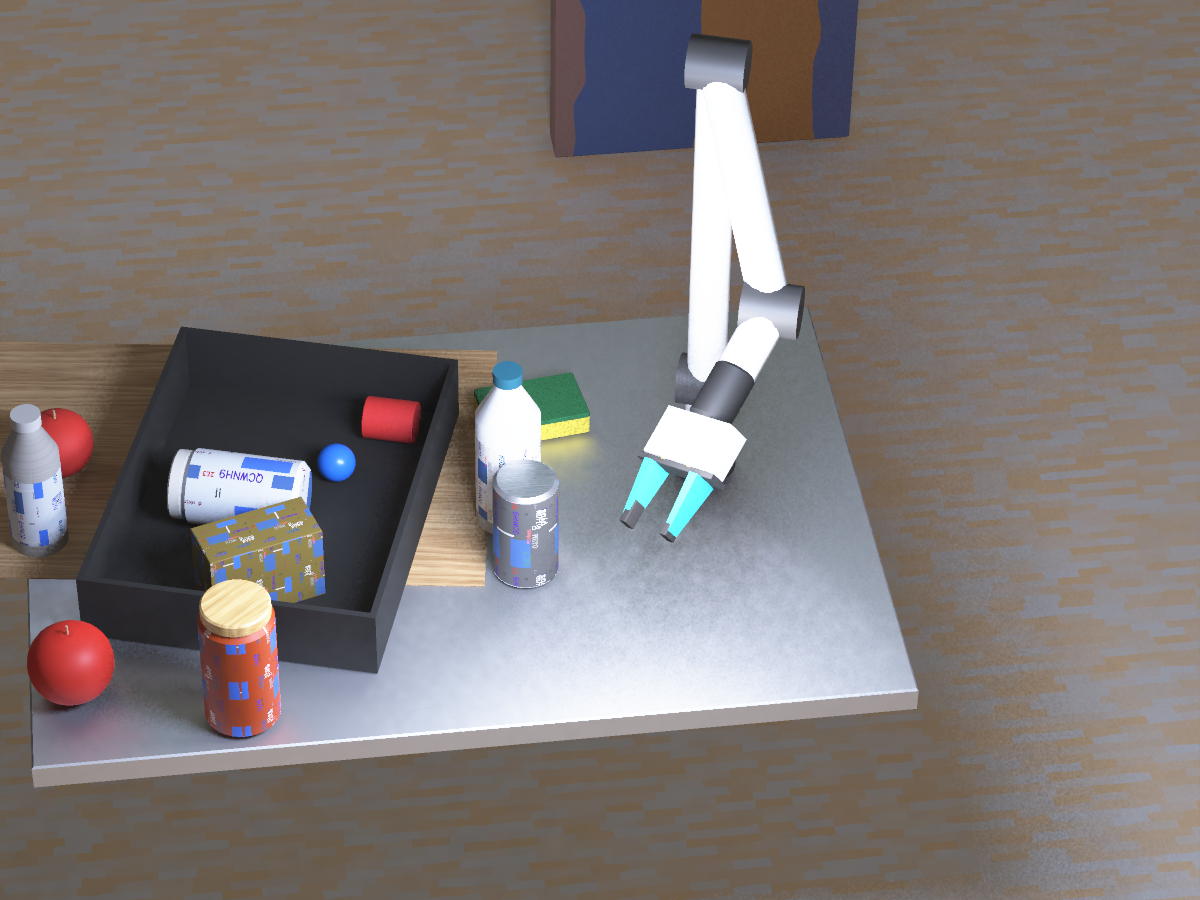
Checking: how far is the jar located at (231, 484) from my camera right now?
I'd estimate 11.9 ft.
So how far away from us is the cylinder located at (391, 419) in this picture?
Estimated at 12.3 ft.
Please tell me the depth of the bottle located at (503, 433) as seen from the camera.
That's 11.8 ft.
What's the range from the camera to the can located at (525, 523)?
The camera is 11.7 ft from the can located at (525, 523).
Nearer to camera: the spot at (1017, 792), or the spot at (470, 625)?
The spot at (470, 625) is the nearer one.
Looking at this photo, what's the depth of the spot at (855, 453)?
It's roughly 15.6 ft from the lens.
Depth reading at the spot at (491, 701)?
I'd estimate 11.5 ft.
